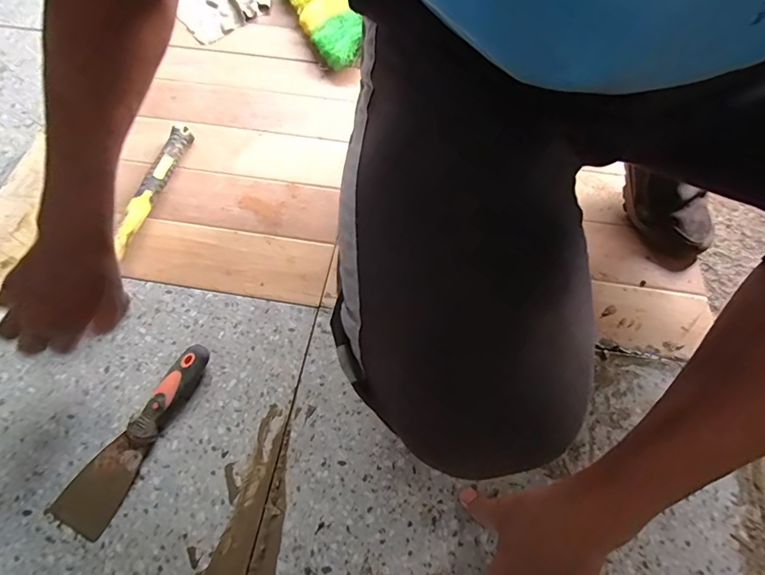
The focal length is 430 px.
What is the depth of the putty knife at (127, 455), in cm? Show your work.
Opposite edges: (209, 353), (69, 527)
True size across the line of sight ≈ 23.8 cm
Apparent size = √((209 − 69)² + (527 − 353)²) = 223 px
Depth = focal length × true size ÷ apparent size = 430 × 23.8 ÷ 223 = 45.9 cm
